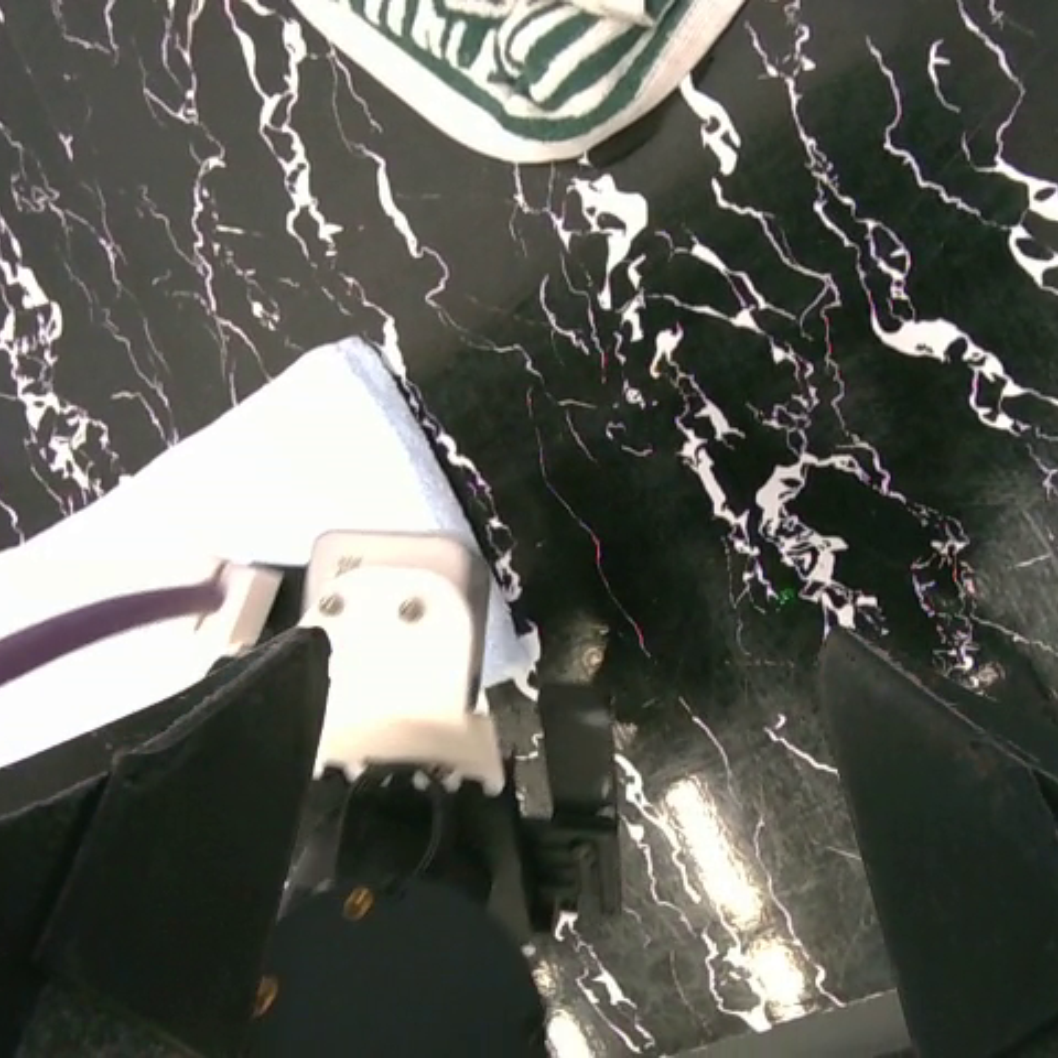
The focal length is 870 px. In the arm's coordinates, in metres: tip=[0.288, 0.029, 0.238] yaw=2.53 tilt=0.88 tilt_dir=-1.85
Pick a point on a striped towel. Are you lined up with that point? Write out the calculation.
Striped towel: pixel (521, 78)
Where the gripper would land if lowered vertically: (783, 556)
Offset right in the picture ≈ -0.099 m
Offset up in the picture ≈ 0.197 m
Picture right, in the arm's axes = (cos(yaw), sin(yaw)) = (cos(2.53), sin(2.53)) = (-0.819, 0.574)
Picture up, in the arm's axes = (-sin(yaw), cos(yaw)) = (-0.574, -0.819)
Move = offset right * picture right + offset up * picture up = -0.099 * (-0.819, 0.574) + 0.197 * (-0.574, -0.819) = (-0.032, -0.218) m
Target = tip + move = (0.288, 0.029) + (-0.032, -0.218) = (0.256, -0.189) m
Distance to move = sqrt((-0.032)^2 + (-0.218)^2) = 0.220 m
Lined up (within 0.02 m)? 0.220 >= 0.02, so no
